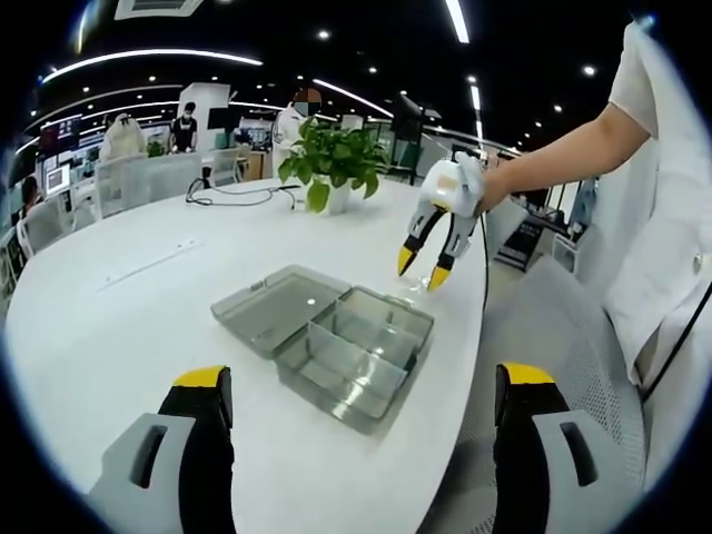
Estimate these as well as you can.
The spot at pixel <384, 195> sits 119 cm from the camera.
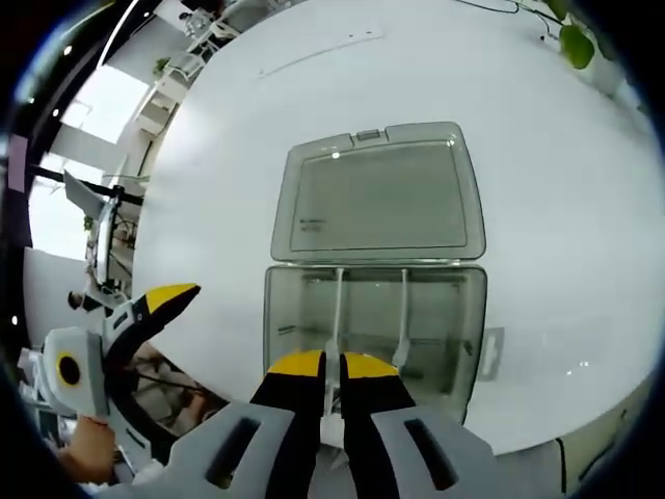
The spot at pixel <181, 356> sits 29 cm from the camera.
